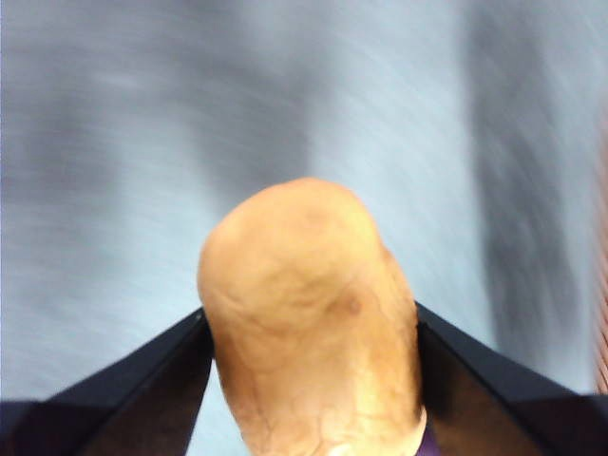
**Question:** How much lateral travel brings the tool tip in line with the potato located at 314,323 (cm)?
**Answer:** 0.1 centimeters to the right.

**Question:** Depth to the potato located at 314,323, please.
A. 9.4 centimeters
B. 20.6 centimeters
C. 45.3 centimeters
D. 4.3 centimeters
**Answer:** A.

